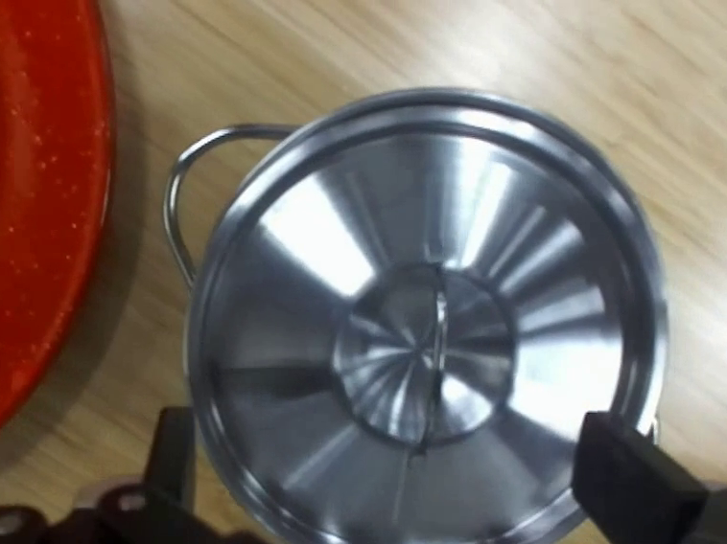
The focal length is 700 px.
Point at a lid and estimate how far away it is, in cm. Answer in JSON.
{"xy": [428, 298], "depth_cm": 18.8}
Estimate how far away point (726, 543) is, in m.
0.099
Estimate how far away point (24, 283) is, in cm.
21.9
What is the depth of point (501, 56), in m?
0.212
